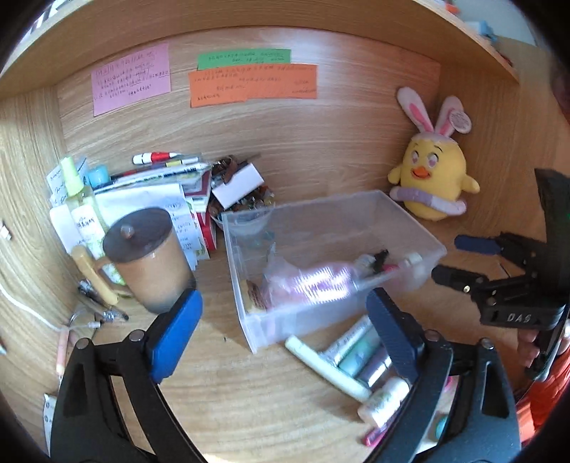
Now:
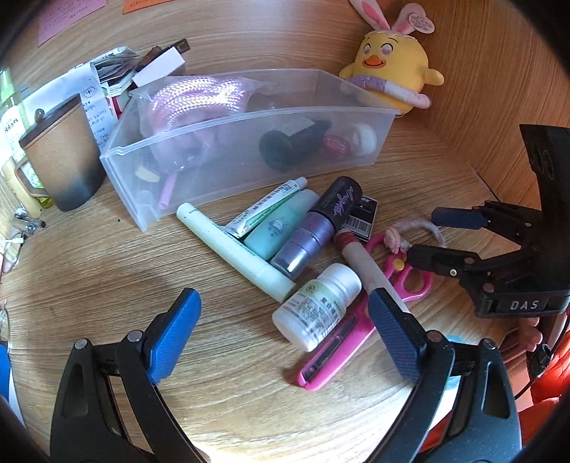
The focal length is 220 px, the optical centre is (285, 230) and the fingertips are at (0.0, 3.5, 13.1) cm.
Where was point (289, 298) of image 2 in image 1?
[369, 400]
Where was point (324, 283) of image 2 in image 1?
[389, 391]
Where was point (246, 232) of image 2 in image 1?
[340, 361]
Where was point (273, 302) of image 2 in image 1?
[355, 401]
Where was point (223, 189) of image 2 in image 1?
[316, 324]
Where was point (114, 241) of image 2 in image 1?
[226, 358]
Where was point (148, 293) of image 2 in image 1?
[268, 401]
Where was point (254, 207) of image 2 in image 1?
[343, 341]
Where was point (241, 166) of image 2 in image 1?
[329, 310]
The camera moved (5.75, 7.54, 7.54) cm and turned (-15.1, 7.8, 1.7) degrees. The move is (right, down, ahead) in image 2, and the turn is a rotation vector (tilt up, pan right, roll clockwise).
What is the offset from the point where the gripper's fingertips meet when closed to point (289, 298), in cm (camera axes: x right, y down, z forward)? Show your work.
Same point in image 1: (369, 400)
Lens distortion: too large to triangulate
Depth: about 11.0 cm
Right of the camera = (x - centre x) * depth / focal length = (289 - 285) * 11.0 / 220 = 0.2 cm
Down from the camera = (y - centre y) * depth / focal length = (298 - 230) * 11.0 / 220 = 3.4 cm
Offset = (right, down, depth) - fingertips = (0.2, 3.4, 11.0) - (0.0, 3.5, 13.1) = (0.2, -0.1, -2.1) cm
Between the fingers? yes
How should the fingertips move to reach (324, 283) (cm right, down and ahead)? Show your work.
Same point in image 1: (389, 391)
Lens distortion: too large to triangulate
Depth: about 11.2 cm
Right of the camera: about 2.1 cm
Down from the camera: about 2.8 cm
Offset = (right, down, depth) - fingertips = (2.1, 2.8, 11.2) - (0.0, 3.5, 13.1) = (2.1, -0.7, -1.9) cm
Between the fingers? maybe
